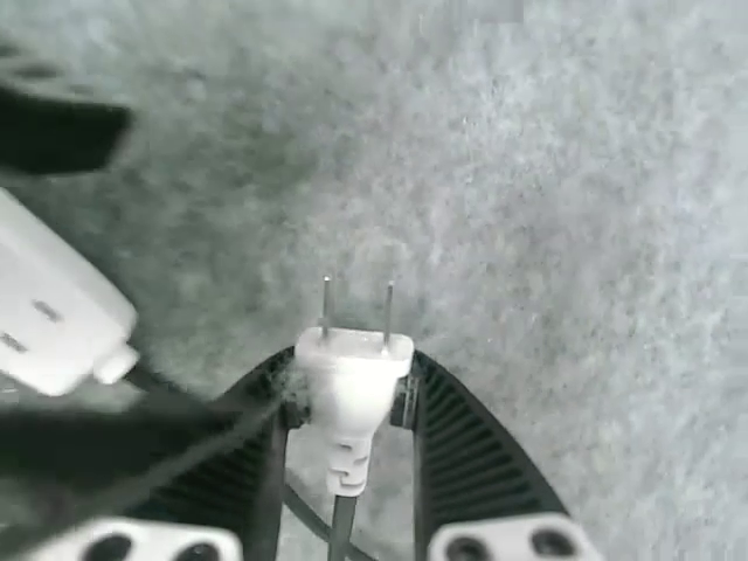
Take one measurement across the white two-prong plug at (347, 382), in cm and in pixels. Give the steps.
Real span ≈ 2.3 cm
Opposite edges: (296, 363), (393, 400)
Span in the image = √((393 - 296)² + (400 - 363)²) = 104 px
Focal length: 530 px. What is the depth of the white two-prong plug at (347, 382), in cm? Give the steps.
Distance from the camera = focal length × real span / span in the image = 530 × 2.3 / 104 = 11.7 cm
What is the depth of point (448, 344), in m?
0.19
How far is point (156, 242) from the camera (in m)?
0.16
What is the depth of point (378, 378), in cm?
11.6
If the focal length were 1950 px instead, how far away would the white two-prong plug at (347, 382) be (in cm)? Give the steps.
Distance from the camera = focal length × real span / span in the image = 1950 × 2.3 / 104 = 43.1 cm
